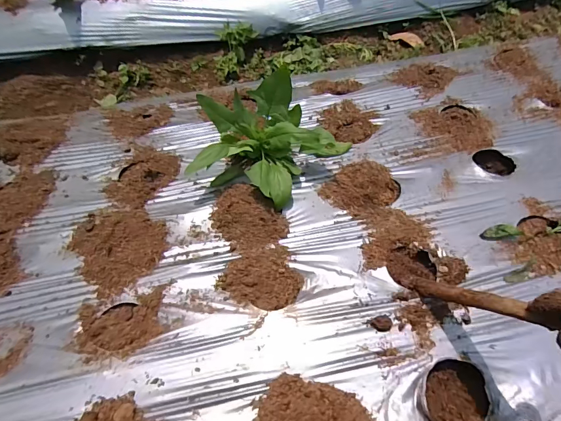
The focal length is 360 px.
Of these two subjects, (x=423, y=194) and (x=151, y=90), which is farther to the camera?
(x=151, y=90)

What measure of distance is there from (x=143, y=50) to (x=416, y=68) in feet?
3.039

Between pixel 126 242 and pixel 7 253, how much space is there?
188 mm

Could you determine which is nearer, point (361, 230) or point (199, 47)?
point (361, 230)

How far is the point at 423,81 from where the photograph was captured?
2.636ft

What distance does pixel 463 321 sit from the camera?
1.619ft

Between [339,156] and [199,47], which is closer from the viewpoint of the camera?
[339,156]

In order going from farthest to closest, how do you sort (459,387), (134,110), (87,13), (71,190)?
(87,13) → (134,110) → (71,190) → (459,387)

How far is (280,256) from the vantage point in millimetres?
563

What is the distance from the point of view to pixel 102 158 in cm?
72.3

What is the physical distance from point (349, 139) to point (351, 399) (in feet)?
1.547

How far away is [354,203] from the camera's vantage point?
61.3 cm

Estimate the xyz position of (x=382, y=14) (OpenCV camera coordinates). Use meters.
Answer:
(0.368, -0.706, 1.285)

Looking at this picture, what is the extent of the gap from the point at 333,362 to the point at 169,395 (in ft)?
0.687

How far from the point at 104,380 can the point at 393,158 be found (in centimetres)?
57.6

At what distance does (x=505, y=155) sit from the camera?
0.669 m

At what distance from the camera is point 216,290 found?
540 millimetres

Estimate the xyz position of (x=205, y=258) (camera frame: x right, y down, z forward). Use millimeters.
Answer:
(-115, 74, 574)

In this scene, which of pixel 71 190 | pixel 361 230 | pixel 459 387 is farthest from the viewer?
pixel 71 190

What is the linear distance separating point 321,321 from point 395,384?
0.120m

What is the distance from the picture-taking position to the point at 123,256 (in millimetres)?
567

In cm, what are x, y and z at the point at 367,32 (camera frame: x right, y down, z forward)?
(31.9, -65.1, 131.0)

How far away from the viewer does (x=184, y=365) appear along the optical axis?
477 mm
